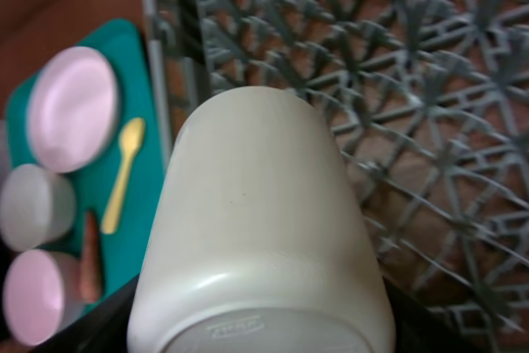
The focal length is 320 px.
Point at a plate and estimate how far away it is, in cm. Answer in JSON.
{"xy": [72, 104], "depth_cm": 47.9}
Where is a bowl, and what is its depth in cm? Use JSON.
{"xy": [36, 201], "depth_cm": 47.1}
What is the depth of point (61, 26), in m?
0.521
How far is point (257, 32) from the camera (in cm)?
34.0
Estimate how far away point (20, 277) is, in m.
0.437
